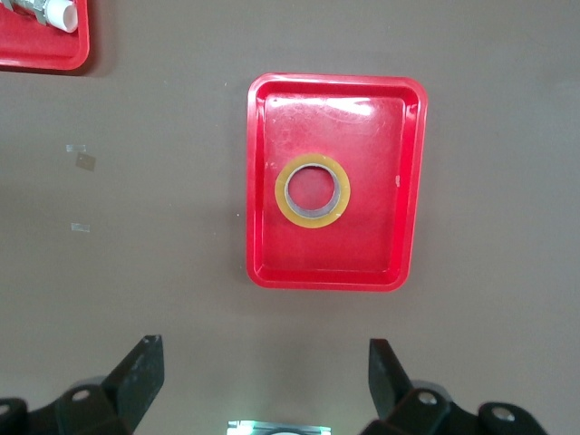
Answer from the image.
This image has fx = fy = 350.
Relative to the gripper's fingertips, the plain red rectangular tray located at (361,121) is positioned 12.1 cm to the right, 16.5 cm up and 40.0 cm forward.
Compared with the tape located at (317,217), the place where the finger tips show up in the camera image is lower.
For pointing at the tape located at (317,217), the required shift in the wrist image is up.
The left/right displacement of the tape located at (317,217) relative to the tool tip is 5.2 cm to the right.
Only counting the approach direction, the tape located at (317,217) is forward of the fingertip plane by 36.6 cm.
